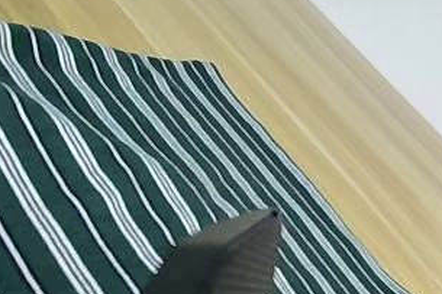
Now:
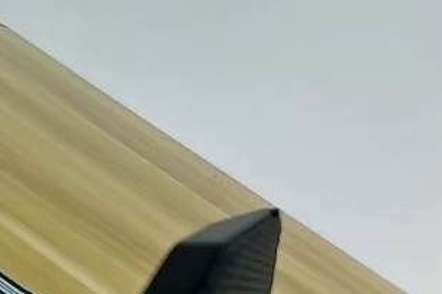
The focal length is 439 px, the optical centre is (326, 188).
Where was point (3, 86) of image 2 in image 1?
out of view
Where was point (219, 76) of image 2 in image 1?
out of view
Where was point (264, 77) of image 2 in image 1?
out of view
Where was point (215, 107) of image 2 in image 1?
[406, 10]
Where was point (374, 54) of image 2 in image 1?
out of view
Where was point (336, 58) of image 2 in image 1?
out of view
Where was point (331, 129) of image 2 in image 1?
out of view
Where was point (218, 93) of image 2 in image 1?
out of view
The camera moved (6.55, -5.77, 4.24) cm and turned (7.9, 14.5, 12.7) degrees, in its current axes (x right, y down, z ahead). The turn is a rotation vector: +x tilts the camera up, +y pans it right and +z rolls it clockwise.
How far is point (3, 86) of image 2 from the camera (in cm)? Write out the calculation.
Match in image 1: out of view, so can't triangulate
Depth ≈ 56.9 cm
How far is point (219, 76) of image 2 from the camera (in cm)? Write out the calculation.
Match in image 1: out of view, so can't triangulate
Depth ≈ 68.0 cm
